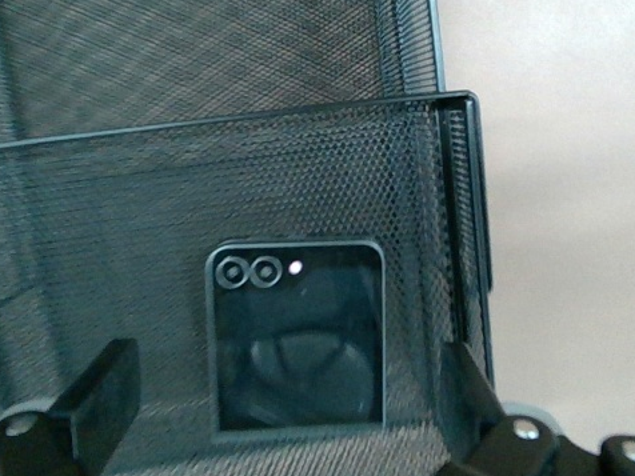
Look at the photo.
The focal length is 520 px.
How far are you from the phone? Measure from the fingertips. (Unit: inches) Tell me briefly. Around 1.9 inches, I'd say.
